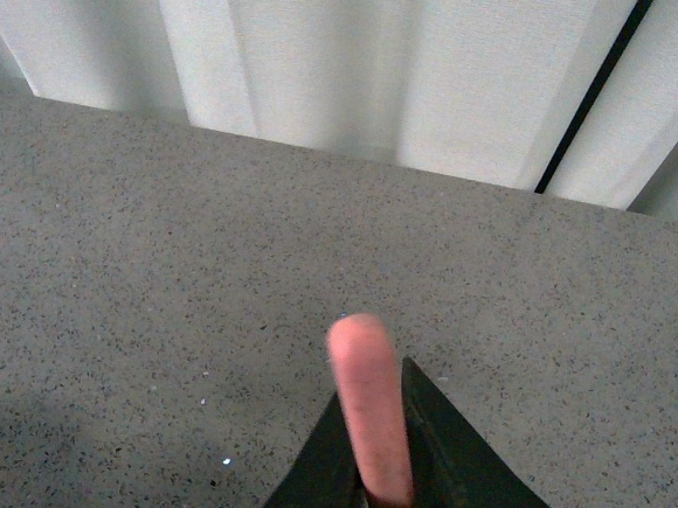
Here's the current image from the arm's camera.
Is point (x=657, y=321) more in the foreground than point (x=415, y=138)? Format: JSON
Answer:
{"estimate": true}
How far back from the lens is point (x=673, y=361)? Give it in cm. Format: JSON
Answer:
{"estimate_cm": 28.4}
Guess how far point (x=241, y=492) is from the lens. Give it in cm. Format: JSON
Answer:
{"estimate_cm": 22.7}
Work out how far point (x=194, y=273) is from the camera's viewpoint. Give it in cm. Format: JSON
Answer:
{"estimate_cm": 30.7}
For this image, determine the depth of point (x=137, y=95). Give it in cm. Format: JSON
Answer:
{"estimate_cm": 42.7}
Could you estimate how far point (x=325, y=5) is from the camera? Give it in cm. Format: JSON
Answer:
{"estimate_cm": 31.3}
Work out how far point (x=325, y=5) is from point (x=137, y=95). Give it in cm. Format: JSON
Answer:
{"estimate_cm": 21.2}
